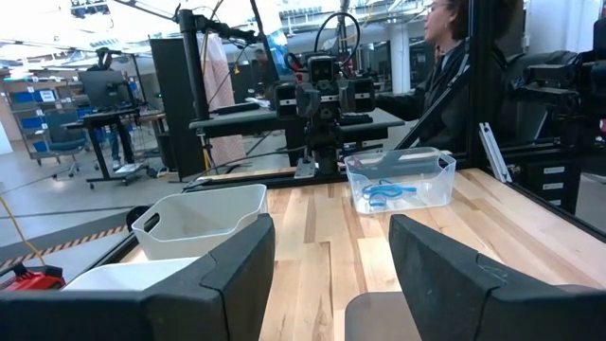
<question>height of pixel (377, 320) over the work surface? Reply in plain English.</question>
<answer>Its height is 65 mm.</answer>
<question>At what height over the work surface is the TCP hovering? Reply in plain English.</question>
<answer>The drop is 212 mm.</answer>
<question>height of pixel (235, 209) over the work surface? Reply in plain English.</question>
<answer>Its height is 31 mm.</answer>
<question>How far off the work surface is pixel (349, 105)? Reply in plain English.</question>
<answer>Its height is 193 mm.</answer>
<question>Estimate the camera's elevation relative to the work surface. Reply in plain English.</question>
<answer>The camera is at 266 mm.</answer>
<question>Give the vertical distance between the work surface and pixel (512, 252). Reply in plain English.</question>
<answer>It's 0 mm up.</answer>
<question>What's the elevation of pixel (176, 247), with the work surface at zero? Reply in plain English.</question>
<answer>Its height is 42 mm.</answer>
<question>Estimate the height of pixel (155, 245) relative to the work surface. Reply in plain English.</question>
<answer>Its height is 51 mm.</answer>
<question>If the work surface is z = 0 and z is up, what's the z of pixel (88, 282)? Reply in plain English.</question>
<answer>Its height is 77 mm.</answer>
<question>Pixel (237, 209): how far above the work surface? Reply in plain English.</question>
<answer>It's 31 mm up.</answer>
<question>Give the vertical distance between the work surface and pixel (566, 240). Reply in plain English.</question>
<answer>It's 0 mm up.</answer>
